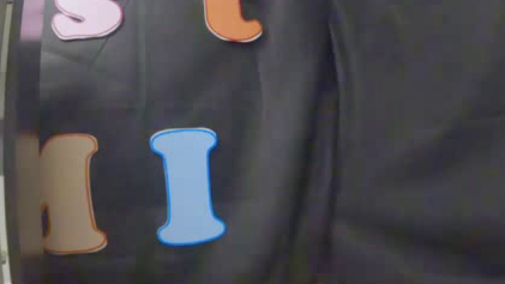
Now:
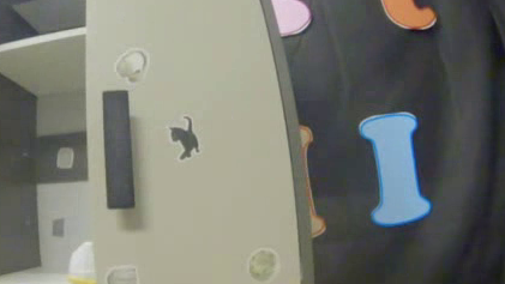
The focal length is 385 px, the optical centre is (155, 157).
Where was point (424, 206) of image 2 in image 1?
[217, 227]
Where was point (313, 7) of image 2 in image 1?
[127, 10]
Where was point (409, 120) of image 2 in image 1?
[208, 136]
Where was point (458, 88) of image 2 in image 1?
[273, 105]
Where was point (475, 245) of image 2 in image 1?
[279, 269]
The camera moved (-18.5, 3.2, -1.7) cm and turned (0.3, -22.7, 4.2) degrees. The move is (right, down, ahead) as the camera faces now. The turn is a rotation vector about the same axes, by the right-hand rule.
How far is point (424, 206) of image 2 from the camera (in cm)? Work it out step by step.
In image 1: (217, 227)
Lens distortion: too large to triangulate
Depth ≈ 82.9 cm
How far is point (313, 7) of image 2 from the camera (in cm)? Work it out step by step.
In image 1: (127, 10)
Lens distortion: too large to triangulate
Depth ≈ 100.6 cm
